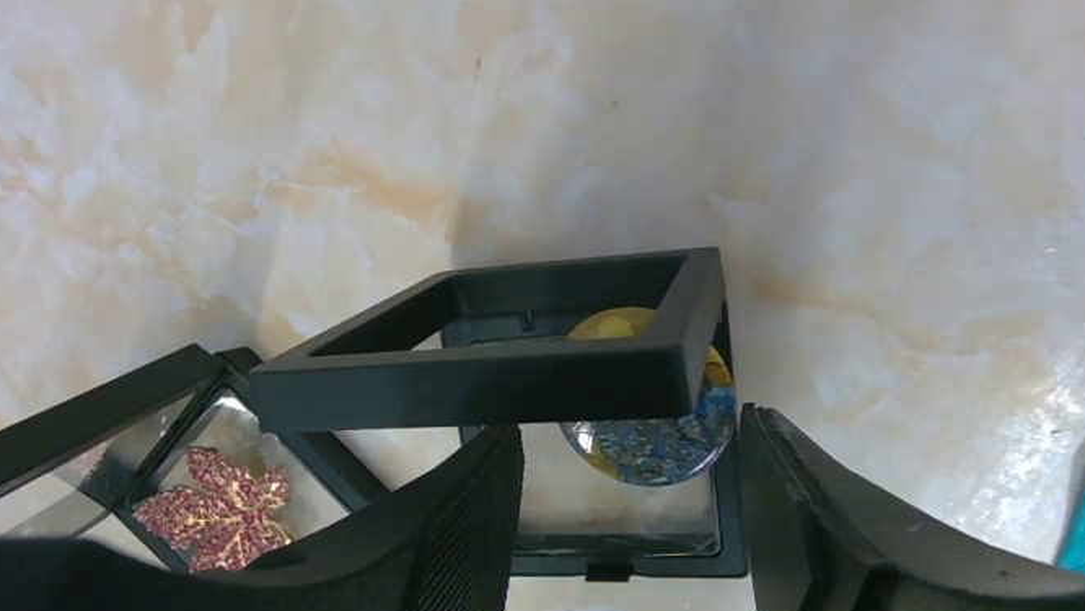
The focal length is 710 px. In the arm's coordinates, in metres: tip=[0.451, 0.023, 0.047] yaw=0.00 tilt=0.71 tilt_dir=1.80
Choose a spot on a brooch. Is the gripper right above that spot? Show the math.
Brooch: pixel (214, 507)
Where the gripper would land: (646, 414)
Offset right in the picture: about -0.123 m
Offset up in the picture: about -0.037 m
Picture right, in the arm's axes = (cos(yaw), sin(yaw)) = (cos(0.00), sin(0.00)) = (1.000, 0.000)
Picture up, in the arm's axes = (-sin(yaw), cos(yaw)) = (0.000, 1.000)
Move = offset right * picture right + offset up * picture up = -0.123 * (1.000, 0.000) + (-0.037) * (0.000, 1.000) = (-0.123, -0.037) m
New position = tip + move = (0.451, 0.023) + (-0.123, -0.037) = (0.328, -0.014) m
Length of the move = sqrt((-0.123)^2 + (-0.037)^2) = 0.128 m
Lined up (within 0.02 m)? 0.128 >= 0.02, so no
